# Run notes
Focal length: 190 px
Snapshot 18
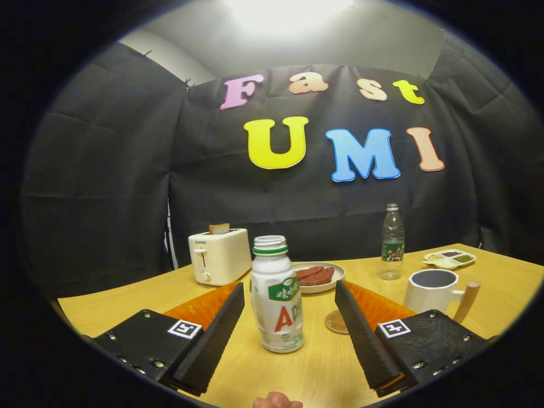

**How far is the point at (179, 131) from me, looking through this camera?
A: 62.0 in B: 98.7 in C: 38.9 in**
C

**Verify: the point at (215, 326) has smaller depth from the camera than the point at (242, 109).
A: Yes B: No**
A

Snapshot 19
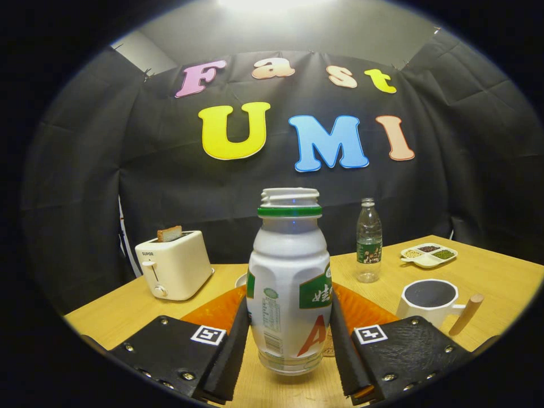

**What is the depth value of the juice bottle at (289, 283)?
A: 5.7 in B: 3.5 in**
B

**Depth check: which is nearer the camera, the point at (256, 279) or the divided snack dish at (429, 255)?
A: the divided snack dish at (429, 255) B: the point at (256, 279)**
B

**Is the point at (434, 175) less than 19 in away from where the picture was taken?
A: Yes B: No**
B

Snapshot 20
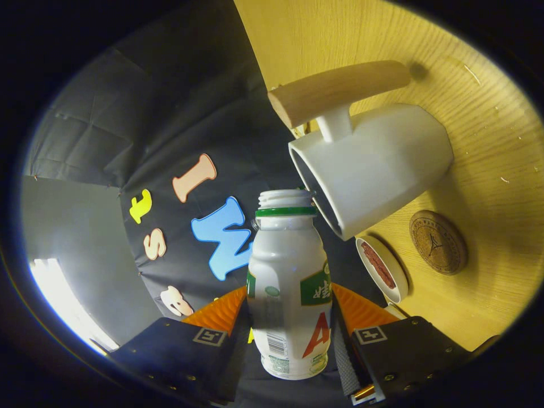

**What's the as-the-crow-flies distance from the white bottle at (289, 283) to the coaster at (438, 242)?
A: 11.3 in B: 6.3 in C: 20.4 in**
B

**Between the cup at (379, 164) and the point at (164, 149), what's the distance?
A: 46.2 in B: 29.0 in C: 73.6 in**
A

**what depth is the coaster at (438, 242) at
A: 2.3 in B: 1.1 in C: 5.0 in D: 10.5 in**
C

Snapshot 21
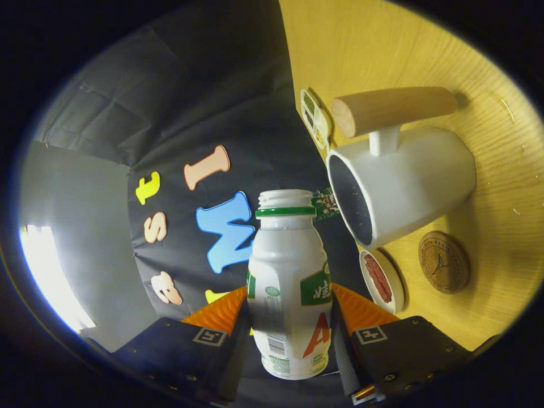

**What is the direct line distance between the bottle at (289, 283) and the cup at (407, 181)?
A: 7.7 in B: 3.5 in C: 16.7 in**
B

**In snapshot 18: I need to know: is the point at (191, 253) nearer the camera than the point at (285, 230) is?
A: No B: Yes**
B

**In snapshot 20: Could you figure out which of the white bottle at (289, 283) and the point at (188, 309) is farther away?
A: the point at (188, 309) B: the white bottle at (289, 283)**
A

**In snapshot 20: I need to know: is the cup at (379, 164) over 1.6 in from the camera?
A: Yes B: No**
A

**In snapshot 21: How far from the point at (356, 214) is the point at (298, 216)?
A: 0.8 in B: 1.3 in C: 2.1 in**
C

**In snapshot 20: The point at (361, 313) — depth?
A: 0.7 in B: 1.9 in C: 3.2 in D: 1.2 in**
C

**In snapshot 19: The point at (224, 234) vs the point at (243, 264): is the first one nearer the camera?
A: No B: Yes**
A

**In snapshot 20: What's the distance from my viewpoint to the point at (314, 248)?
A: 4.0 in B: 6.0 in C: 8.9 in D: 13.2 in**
A

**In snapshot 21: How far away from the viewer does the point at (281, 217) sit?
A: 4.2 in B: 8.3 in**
A

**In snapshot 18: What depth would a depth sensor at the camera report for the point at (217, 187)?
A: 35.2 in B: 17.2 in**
A

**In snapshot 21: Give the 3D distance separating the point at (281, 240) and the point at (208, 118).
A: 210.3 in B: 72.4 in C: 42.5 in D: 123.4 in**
C

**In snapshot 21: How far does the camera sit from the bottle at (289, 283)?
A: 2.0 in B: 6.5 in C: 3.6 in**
C

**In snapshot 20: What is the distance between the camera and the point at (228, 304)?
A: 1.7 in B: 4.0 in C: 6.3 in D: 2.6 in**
B

